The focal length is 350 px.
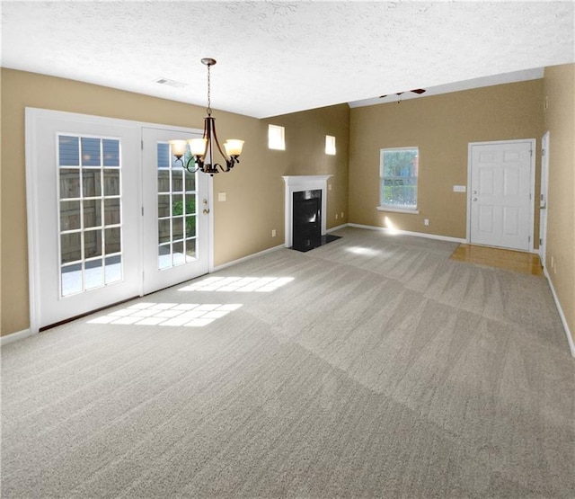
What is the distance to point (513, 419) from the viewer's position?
6.73ft

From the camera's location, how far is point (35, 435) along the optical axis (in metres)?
1.95

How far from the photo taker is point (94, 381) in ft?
8.14

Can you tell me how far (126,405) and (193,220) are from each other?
9.65ft

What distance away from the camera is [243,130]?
5.49 m

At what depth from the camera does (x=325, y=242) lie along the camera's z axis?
24.0 feet

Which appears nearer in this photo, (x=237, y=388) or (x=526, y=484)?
(x=526, y=484)

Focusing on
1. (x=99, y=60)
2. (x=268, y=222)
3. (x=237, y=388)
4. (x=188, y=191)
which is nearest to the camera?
(x=237, y=388)

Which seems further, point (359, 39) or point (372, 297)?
point (372, 297)

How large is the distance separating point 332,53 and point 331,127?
5579 mm

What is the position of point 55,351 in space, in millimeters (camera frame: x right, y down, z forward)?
(-1921, 847, 2906)

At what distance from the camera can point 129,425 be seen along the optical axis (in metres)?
2.03

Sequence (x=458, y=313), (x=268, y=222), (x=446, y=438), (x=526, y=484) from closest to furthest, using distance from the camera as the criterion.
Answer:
1. (x=526, y=484)
2. (x=446, y=438)
3. (x=458, y=313)
4. (x=268, y=222)

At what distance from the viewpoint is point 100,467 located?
1733mm

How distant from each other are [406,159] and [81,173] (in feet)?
22.3

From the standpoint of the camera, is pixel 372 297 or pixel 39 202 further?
pixel 372 297

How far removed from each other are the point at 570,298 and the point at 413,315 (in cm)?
133

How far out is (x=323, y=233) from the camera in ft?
26.6

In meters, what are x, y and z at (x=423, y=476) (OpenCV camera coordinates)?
(0.64, 1.08, 1.66)

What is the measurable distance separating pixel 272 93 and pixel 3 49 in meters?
2.40

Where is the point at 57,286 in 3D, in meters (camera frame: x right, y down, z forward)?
(-2.22, 0.35, 3.38)

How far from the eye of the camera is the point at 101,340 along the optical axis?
10.2 feet

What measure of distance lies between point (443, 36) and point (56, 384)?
358 cm
